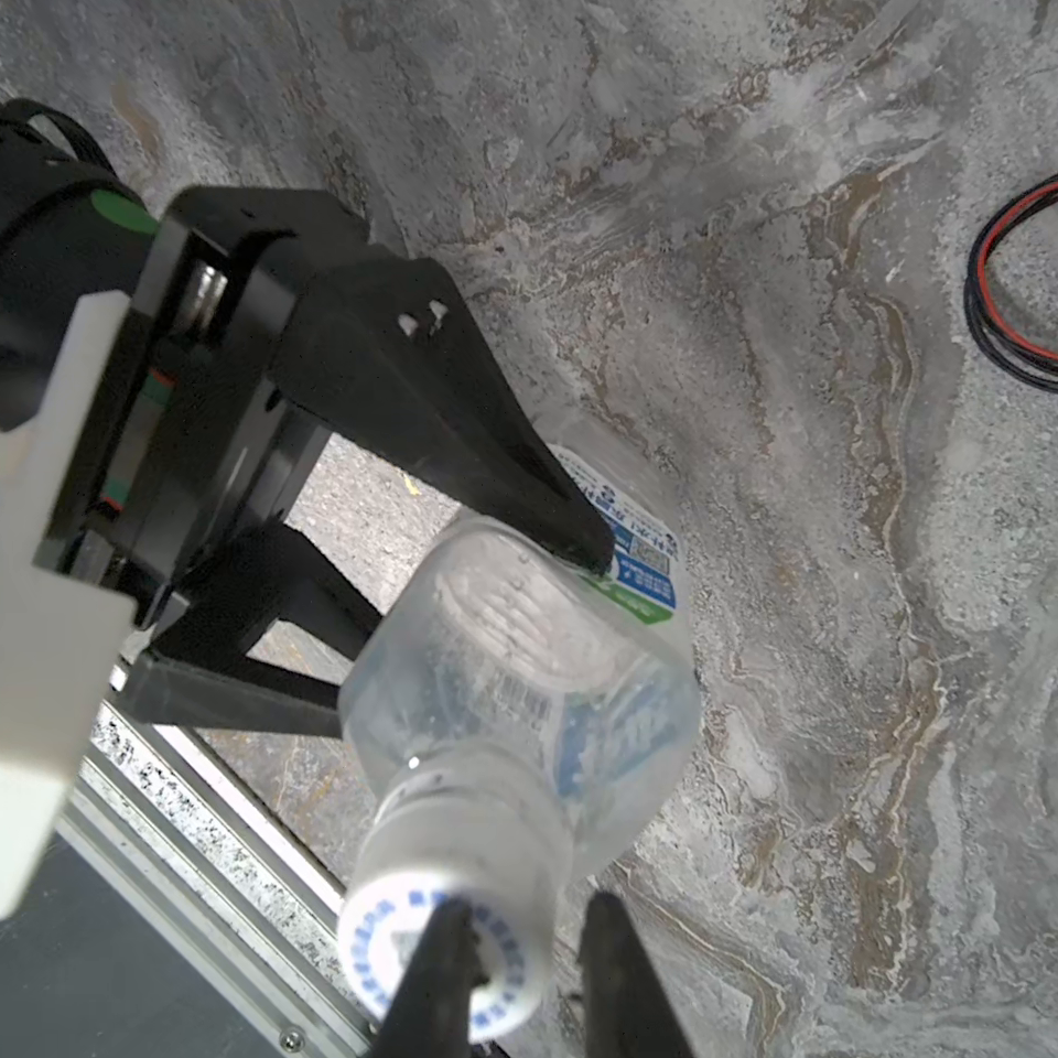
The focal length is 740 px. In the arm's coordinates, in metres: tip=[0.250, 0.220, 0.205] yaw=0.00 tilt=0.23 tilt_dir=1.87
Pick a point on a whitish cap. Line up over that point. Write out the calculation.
Whitish cap: at (382, 942)
Where the gripper would land: (540, 932)
Offset right in the picture ≈ -0.020 m
Offset up in the picture ≈ -0.002 m
Picture right, in the arm's axes = (cos(yaw), sin(yaw)) = (cos(0.00), sin(0.00)) = (1.000, 0.000)
Picture up, in the arm's axes = (-sin(yaw), cos(yaw)) = (0.000, 1.000)
Move = offset right × picture right + offset up × picture up = -0.020 × (1.000, 0.000) + (-0.002) × (0.000, 1.000) = (-0.020, -0.002) m
Target = tip + move = (0.250, 0.220) + (-0.020, -0.002) = (0.230, 0.218) m
Length of the move = √((-0.020)² + (-0.002)²) = 0.02010 m
Already lined up (within 0.02 m)? 0.02010 ≥ 0.02, so no
